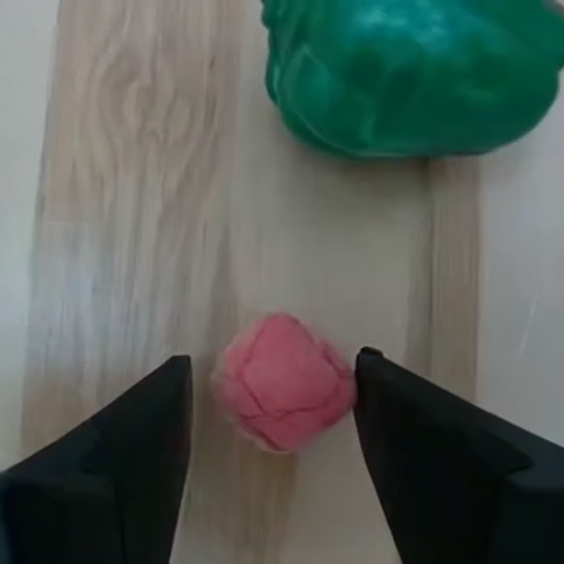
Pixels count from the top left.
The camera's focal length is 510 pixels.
Seen in this image, does the green pepper lie left or right of the gripper? Right.
Measured against the green pepper, does the small red berry sit left or right in the frame? Left.
Which way in the image should the gripper move, vertically, to back off from the green pepper? Reply with up or down. Down.
